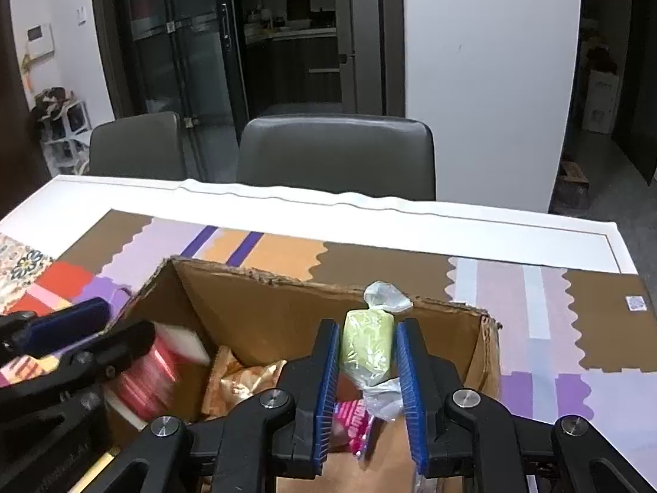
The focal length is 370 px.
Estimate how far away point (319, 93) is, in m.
3.211
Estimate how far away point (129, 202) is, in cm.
63.6
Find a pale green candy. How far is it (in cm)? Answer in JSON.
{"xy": [367, 332], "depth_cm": 12.1}
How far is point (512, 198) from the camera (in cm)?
134.7
